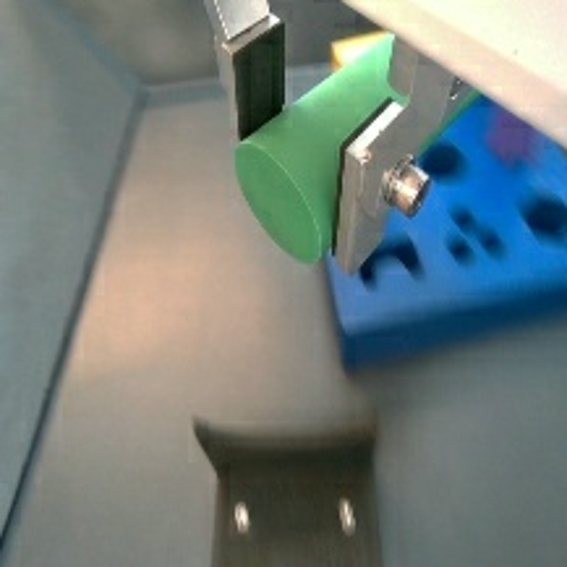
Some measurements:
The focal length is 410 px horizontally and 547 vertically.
Query: Depth-wise, which is further back, pixel x=364, y=24 or pixel x=14, y=252?
Result: pixel x=364, y=24
Query: Let me know the depth of pixel x=327, y=458.
Result: 29.0 cm
Query: Less than 64 cm from the camera: is that where pixel x=139, y=552 is?
Result: yes
Query: I want to know how far pixel x=199, y=3 is from the camera.
Result: 53.0 cm
Query: Tell me the distance from the viewpoint to pixel x=563, y=385.
Result: 32.7 cm
Query: Camera-to-pixel x=103, y=228 range?
Result: 46.5 cm
Query: What is the direct line distance between pixel x=364, y=24 and pixel x=139, y=552?
Result: 51.6 cm
